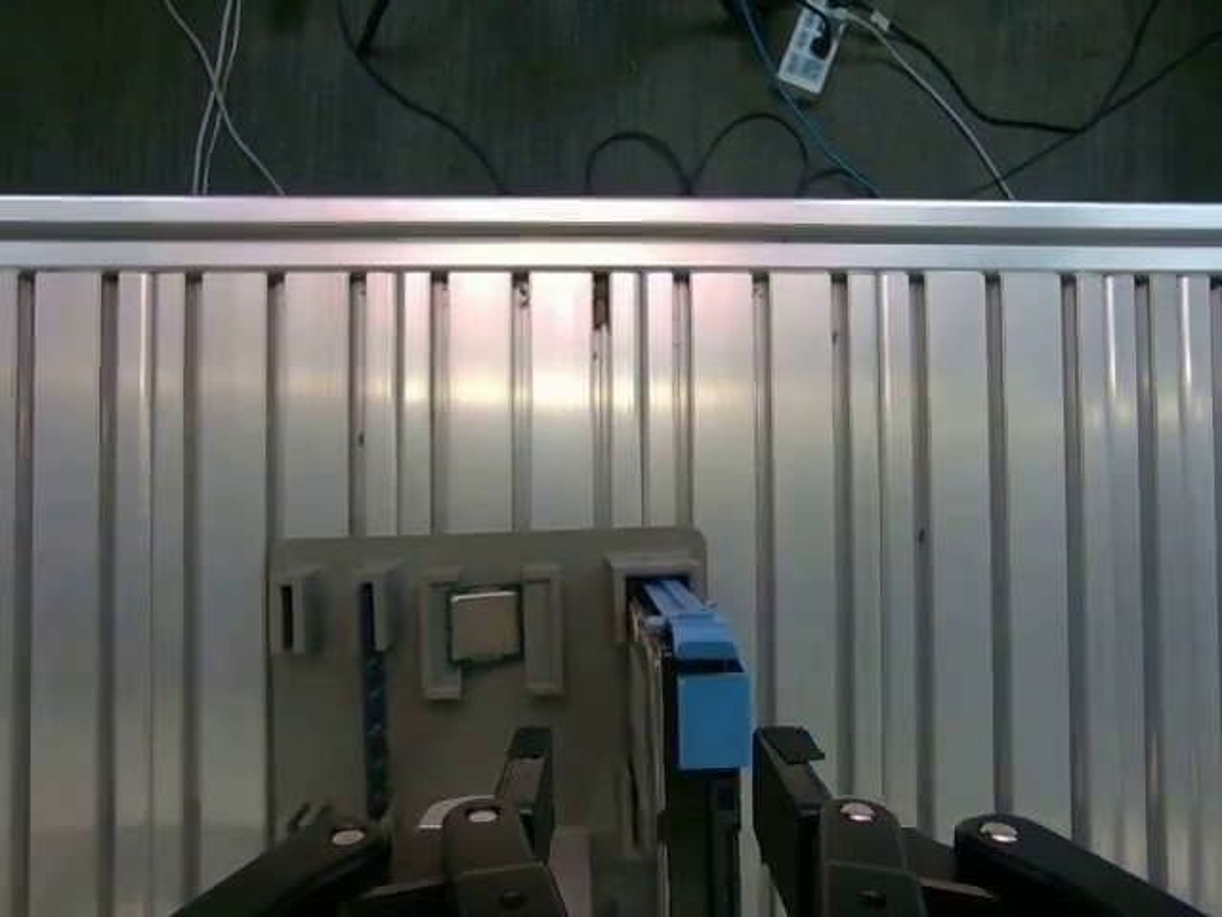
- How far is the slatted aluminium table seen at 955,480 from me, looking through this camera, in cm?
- Around 37.9 centimetres
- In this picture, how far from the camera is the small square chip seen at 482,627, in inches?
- Around 13.8 inches
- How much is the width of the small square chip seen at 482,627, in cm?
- Around 3.1 centimetres
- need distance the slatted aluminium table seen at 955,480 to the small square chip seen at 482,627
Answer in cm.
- Around 24.4 centimetres
